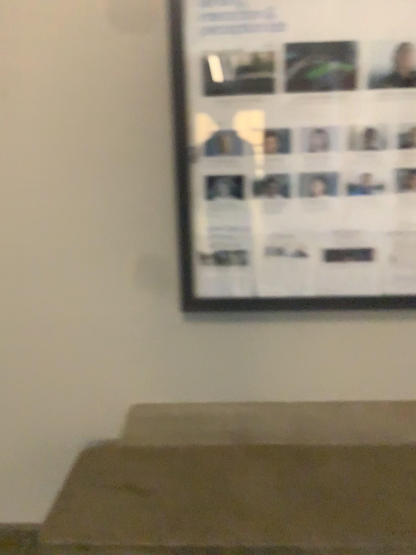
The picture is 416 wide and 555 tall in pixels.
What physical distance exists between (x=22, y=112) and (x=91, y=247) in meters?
0.51

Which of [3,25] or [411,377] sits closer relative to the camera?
[3,25]

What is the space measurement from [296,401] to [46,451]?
102 cm

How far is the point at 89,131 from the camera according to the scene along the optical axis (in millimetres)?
1782

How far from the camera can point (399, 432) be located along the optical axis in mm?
1950

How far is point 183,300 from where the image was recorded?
191 cm

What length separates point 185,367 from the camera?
6.56 feet

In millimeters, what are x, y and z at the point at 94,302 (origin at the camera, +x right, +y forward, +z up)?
(-421, 1944, -92)

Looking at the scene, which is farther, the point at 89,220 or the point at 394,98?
the point at 89,220

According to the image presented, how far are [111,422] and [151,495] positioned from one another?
0.42m

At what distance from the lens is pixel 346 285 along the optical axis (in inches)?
71.8

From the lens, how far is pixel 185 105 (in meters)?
1.74

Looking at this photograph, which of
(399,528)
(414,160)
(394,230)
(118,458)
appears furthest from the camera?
(118,458)

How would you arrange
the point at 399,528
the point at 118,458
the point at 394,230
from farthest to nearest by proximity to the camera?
the point at 118,458 > the point at 394,230 > the point at 399,528

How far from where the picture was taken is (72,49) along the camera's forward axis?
1713mm

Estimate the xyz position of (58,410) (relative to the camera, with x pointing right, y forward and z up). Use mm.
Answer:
(-589, 2074, -524)

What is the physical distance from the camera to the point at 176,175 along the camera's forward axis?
1814 mm

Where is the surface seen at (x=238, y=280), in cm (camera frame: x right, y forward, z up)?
(11, 188, -1)

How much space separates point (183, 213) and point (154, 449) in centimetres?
90

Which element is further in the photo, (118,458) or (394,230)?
(118,458)

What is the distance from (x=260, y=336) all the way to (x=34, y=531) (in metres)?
1.27

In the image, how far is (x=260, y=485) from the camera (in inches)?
68.9

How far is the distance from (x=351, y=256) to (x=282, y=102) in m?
0.58
